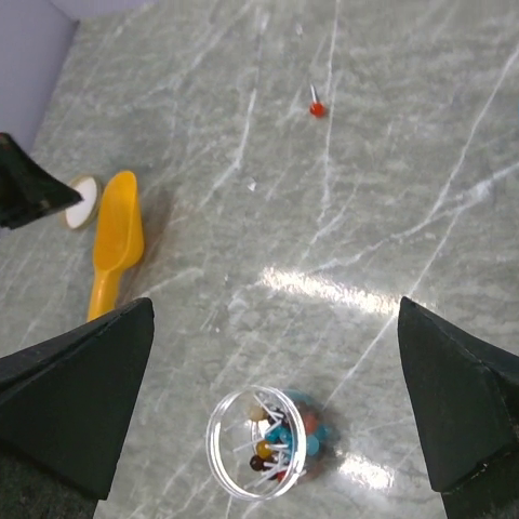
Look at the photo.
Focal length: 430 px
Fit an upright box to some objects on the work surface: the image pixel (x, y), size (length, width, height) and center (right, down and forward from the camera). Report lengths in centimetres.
clear plastic jar: [262, 441]; [11.6, 9.4, 5.3]; [-0.4, 15.3, 36.5] cm

